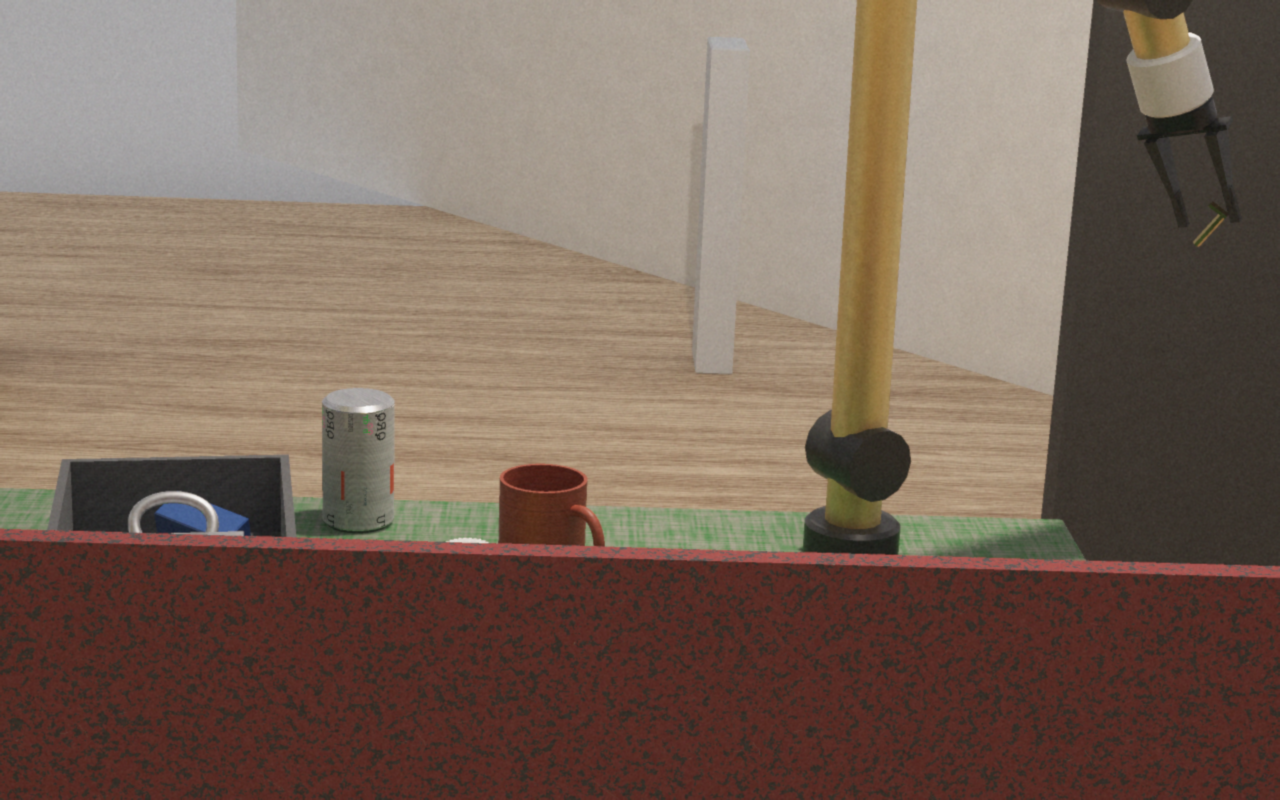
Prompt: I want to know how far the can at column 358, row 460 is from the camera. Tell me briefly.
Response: Estimated at 1.99 meters.

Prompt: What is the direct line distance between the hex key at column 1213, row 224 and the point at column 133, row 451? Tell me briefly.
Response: 2.65 meters or so.

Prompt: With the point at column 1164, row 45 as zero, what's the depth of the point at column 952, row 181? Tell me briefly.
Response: Around 2.95 meters deeper.

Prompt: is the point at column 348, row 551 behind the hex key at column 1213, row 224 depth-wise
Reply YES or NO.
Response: NO.

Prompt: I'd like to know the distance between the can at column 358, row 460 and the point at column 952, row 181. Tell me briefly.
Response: Looks like 3.17 meters.

